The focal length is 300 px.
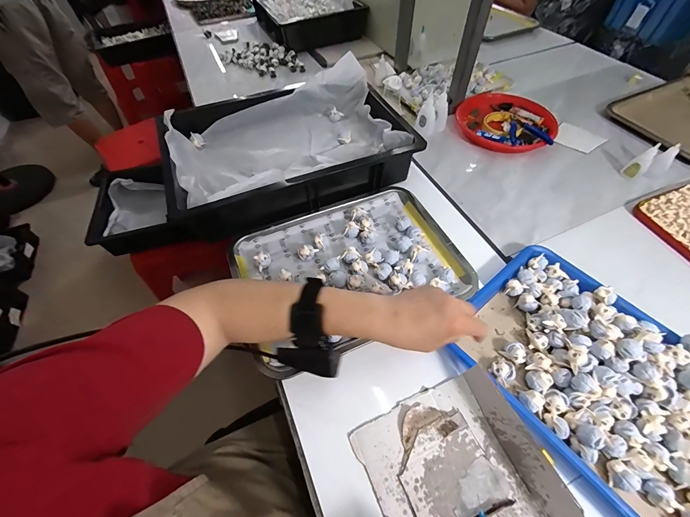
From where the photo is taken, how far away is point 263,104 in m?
0.667

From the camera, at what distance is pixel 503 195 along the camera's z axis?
1.862 ft

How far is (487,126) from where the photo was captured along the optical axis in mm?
677

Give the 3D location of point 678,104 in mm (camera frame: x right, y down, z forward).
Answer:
(778, -360, 692)

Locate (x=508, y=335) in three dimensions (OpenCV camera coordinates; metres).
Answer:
(0.230, 0.109, 0.417)

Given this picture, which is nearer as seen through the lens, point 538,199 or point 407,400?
point 407,400

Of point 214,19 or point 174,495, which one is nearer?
point 174,495

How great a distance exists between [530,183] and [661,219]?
0.697 feet

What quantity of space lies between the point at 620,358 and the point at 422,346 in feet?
0.840

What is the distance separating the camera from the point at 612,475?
0.318 meters

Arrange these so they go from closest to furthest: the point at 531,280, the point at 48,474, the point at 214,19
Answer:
the point at 48,474
the point at 531,280
the point at 214,19

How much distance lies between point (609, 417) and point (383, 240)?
1.192 feet

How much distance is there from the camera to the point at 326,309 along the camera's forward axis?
311 millimetres

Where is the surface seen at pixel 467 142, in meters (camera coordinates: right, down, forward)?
(0.274, -0.260, 0.665)

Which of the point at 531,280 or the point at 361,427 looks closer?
the point at 361,427

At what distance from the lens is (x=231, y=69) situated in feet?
3.625

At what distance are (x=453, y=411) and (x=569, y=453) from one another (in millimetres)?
122

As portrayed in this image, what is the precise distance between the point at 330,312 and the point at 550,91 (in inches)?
34.02

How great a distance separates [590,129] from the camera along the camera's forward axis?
673 millimetres

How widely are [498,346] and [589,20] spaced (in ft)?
7.485

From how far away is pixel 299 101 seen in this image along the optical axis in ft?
2.258

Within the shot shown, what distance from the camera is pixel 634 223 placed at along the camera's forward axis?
0.520 m

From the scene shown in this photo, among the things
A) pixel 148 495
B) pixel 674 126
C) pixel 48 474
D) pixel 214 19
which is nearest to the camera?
pixel 48 474
